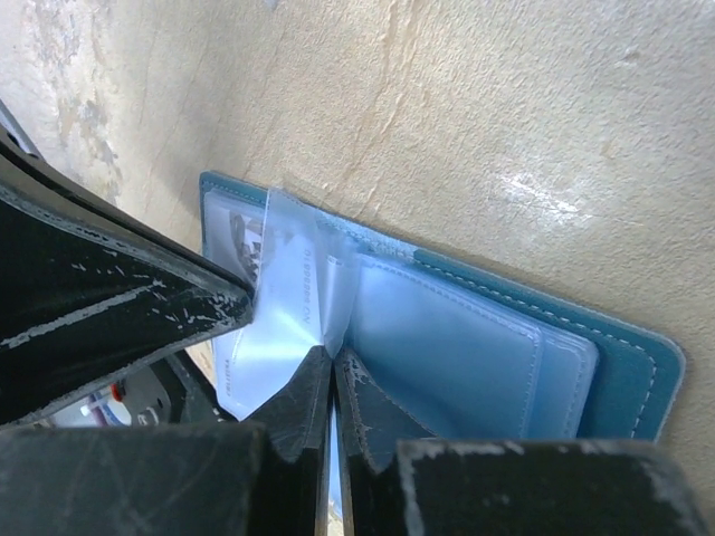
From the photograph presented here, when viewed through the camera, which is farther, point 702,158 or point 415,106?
point 415,106

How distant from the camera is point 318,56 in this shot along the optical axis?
127 mm

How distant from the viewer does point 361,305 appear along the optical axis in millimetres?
144

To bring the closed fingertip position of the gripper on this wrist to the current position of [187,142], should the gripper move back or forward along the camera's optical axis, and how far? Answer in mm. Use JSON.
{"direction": "forward", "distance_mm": 37}

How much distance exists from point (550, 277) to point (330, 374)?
55mm

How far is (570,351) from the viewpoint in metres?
0.101

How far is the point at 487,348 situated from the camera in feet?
0.377

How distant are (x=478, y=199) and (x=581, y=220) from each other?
2.2 cm

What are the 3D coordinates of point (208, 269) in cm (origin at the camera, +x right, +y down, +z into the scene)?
(-4.7, 0.1, 15.1)

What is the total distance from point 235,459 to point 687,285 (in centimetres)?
8.4

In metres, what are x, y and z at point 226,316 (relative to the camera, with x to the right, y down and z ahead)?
(-0.042, 0.016, 0.155)

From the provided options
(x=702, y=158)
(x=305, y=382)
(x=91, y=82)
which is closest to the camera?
(x=702, y=158)

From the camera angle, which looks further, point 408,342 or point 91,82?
point 91,82

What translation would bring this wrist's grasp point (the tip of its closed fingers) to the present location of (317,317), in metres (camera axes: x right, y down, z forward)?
(-0.006, -0.013, 0.004)

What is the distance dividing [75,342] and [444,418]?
0.103 meters

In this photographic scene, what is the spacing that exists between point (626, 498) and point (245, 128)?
0.493 ft

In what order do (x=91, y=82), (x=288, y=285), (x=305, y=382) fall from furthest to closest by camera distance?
(x=91, y=82) > (x=288, y=285) > (x=305, y=382)

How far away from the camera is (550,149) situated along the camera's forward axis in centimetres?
9.4

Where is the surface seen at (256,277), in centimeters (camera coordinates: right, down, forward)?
(-3.5, 0.3, 16.7)

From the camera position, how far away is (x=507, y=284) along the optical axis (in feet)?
0.350

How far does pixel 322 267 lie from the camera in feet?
0.477

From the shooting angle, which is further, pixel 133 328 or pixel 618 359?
pixel 133 328

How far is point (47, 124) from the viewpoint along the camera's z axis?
0.963ft

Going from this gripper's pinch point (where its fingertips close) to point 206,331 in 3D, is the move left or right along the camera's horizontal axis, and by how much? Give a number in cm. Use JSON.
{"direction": "left", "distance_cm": 4.2}

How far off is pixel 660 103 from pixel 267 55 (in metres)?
0.103

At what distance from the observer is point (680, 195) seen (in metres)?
0.082

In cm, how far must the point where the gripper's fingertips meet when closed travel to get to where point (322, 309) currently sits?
1.6
